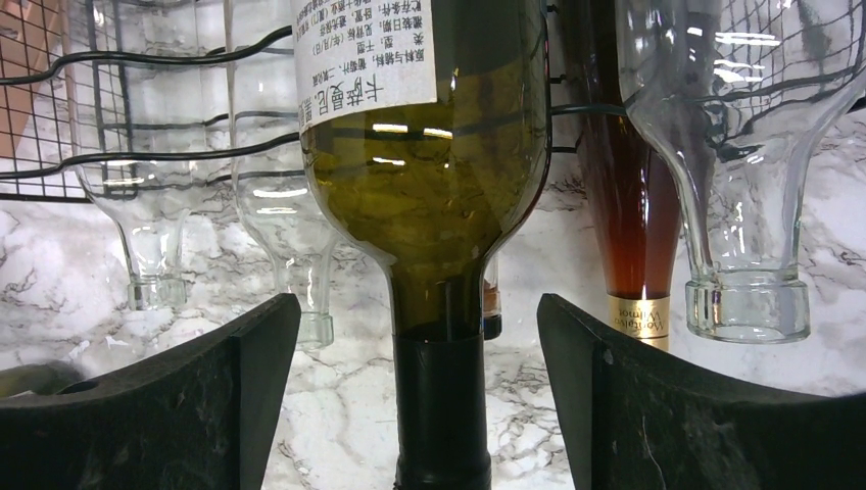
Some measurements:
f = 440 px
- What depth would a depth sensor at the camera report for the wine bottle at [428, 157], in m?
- Approximately 0.105 m.
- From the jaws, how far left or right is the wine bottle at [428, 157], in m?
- Right 0.004 m.
